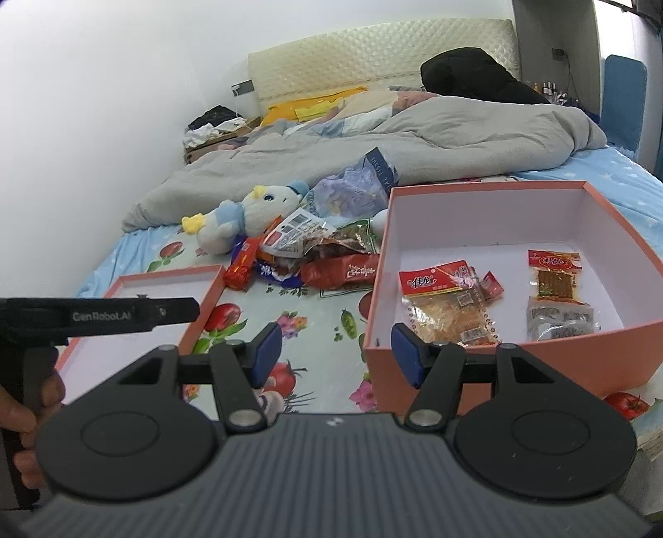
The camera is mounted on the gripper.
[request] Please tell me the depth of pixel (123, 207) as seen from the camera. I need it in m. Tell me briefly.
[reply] From where the picture was taken, pixel (123, 207) is about 1.31 meters away.
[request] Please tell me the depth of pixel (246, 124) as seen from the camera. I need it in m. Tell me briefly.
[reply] From where the picture was taken, pixel (246, 124) is about 1.91 meters away.
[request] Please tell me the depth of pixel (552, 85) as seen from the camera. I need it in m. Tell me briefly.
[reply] From where the picture was taken, pixel (552, 85) is about 1.49 meters away.
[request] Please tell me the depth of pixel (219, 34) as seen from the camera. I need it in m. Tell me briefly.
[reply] From where the picture was taken, pixel (219, 34) is about 1.72 meters away.
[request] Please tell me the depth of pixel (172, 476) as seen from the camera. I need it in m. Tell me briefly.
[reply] From where the picture was taken, pixel (172, 476) is about 0.04 meters away.
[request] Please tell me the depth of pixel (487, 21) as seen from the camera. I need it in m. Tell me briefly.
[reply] From where the picture was taken, pixel (487, 21) is about 1.38 meters away.
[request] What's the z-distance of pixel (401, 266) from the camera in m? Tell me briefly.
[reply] Pixel (401, 266) is at a depth of 0.49 meters.
